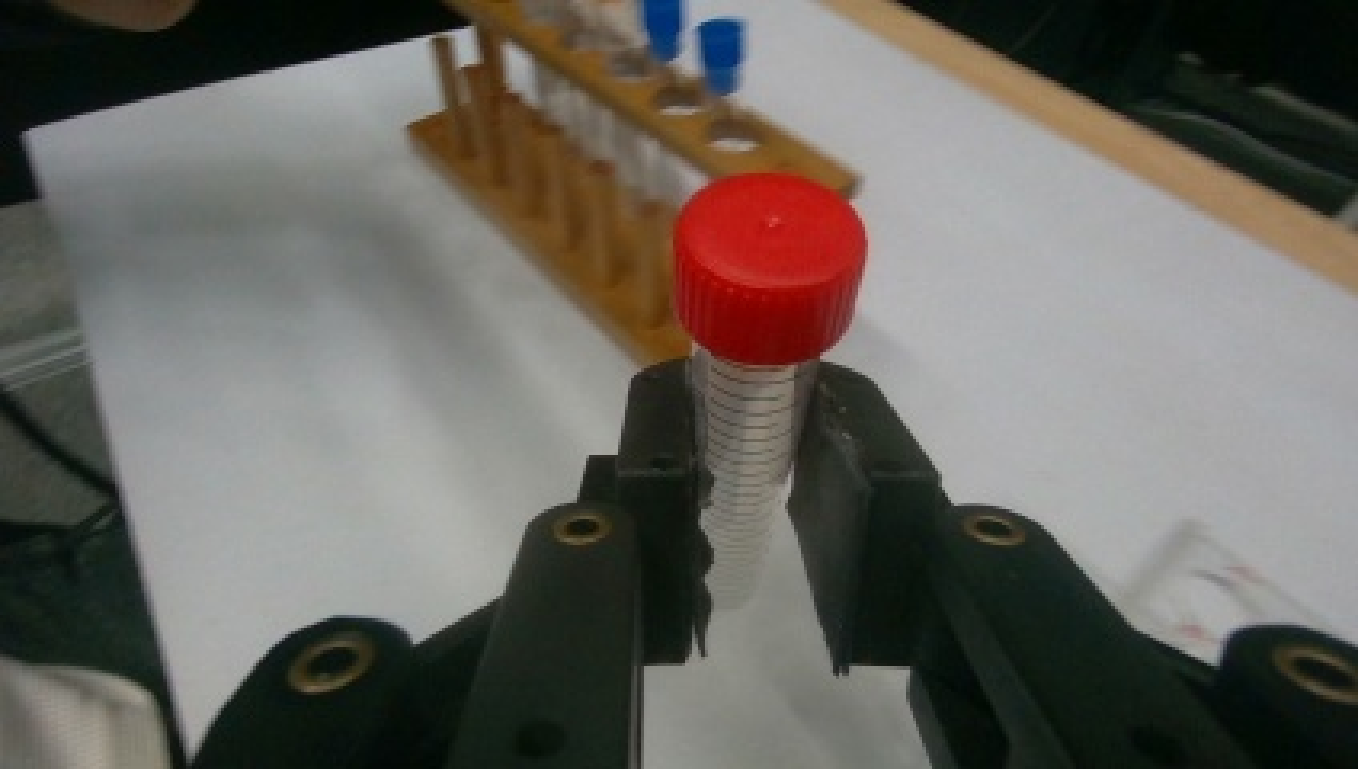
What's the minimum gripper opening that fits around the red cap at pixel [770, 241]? 1.6 centimeters
